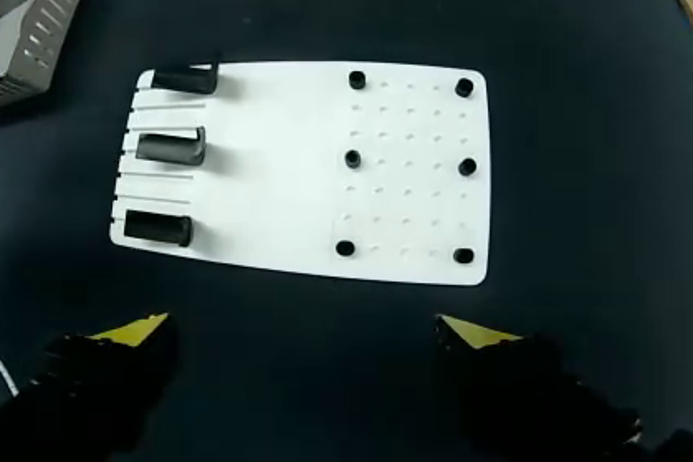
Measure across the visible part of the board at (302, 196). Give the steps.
Actual span ~ 15.8 cm
Endpoints: (297, 272), (312, 62)
Span in pixels = sqrt((312 - 297)**2 + (272 - 62)**2) = 211 px
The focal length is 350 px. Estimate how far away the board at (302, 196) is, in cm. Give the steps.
Distance from the camera = focal length * actual span / span in pixels = 350 * 15.8 / 211 = 26.2 cm
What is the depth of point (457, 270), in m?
0.22
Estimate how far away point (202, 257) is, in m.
0.25
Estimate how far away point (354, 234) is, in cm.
23.3
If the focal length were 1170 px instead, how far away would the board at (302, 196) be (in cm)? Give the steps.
Distance from the camera = focal length * actual span / span in pixels = 1170 * 15.8 / 211 = 87.6 cm
